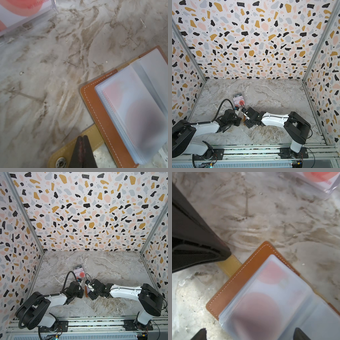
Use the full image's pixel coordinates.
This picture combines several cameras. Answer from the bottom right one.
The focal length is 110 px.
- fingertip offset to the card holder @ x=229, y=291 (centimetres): left by 2.2, then up by 0.9, then forward by 4.5
